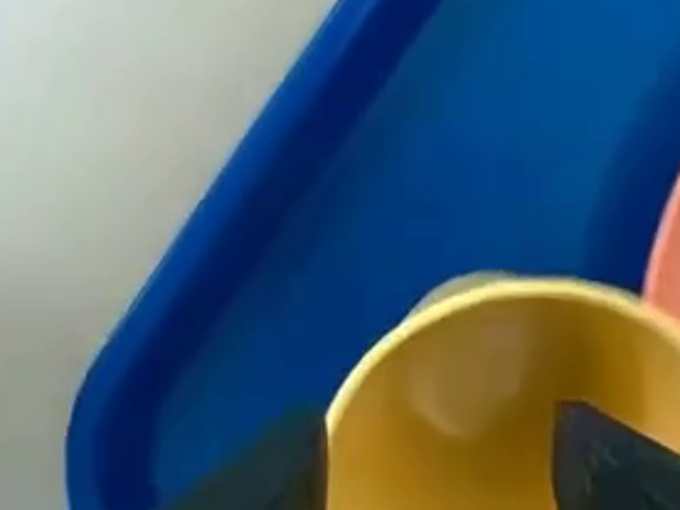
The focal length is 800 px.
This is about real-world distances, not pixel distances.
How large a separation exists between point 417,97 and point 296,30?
45 mm

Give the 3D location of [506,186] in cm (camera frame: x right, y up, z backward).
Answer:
(5.4, 2.2, -25.9)

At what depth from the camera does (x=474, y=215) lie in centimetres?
25.9

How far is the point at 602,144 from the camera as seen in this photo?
257 mm

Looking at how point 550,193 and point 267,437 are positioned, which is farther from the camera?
point 550,193

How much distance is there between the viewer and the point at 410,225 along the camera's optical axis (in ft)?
0.85

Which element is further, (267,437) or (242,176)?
(242,176)

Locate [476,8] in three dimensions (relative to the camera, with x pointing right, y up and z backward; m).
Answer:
(0.043, 0.078, -0.255)

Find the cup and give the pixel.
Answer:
[523, 459]

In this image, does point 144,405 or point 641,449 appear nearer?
point 641,449

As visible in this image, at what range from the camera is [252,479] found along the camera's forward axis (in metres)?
0.08

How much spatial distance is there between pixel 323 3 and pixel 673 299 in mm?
142

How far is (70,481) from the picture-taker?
0.860 ft

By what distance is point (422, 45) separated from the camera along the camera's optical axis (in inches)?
10.08

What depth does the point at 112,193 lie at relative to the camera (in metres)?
0.27

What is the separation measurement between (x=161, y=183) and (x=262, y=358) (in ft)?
0.22

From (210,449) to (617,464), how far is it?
0.21 metres

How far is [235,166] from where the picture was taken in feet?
0.82
